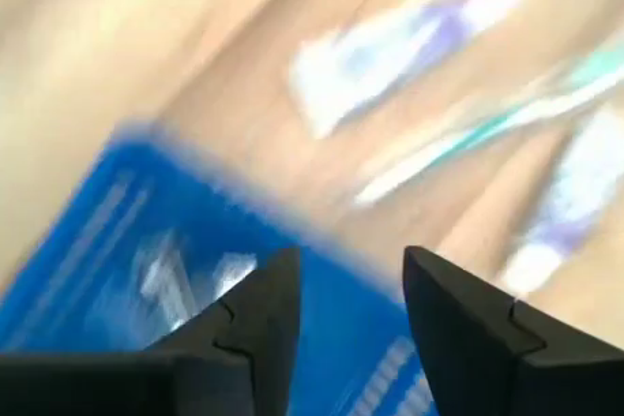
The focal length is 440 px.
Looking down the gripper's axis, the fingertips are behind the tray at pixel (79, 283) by 65mm.
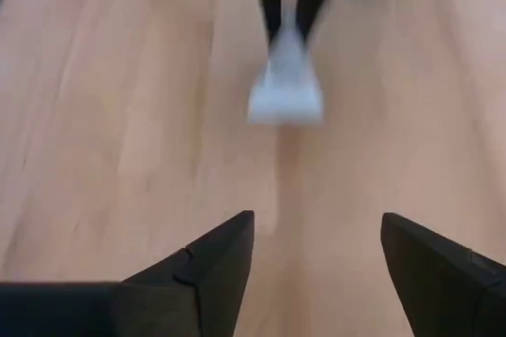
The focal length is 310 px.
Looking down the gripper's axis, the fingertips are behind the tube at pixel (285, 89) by 64mm.
